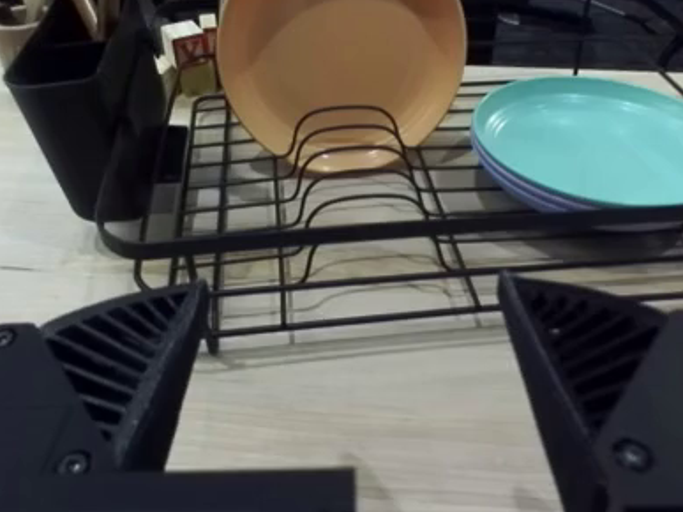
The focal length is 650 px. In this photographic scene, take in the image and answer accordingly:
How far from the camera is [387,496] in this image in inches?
11.89

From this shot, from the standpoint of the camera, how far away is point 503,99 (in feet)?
1.571

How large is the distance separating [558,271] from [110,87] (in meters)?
0.289

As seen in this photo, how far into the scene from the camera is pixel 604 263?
41.4cm

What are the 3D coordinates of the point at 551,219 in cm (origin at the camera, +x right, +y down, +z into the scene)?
(10.5, -1.8, 32.1)

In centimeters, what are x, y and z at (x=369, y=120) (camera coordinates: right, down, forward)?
(2.1, -10.2, 48.0)

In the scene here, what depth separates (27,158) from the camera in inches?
20.05

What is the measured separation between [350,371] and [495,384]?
0.255 ft

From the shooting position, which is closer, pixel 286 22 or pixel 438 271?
pixel 438 271

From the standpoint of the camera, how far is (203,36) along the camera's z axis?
0.543 metres

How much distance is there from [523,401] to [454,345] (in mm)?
49

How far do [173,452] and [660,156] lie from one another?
36.9 centimetres

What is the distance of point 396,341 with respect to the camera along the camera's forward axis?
0.370m

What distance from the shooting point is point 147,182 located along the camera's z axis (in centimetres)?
41.4

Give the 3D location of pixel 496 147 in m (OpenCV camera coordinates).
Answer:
(0.108, -0.076, 0.447)

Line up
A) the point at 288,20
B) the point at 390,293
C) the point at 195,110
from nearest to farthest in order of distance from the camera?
the point at 390,293 → the point at 288,20 → the point at 195,110

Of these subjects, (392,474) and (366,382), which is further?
(366,382)

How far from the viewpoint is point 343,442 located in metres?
0.323

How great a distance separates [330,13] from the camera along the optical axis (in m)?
0.449

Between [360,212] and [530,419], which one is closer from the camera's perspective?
[530,419]

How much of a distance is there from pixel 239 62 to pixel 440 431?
0.284 metres

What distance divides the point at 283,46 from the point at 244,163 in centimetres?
9.4

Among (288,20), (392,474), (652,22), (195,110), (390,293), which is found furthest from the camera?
(652,22)
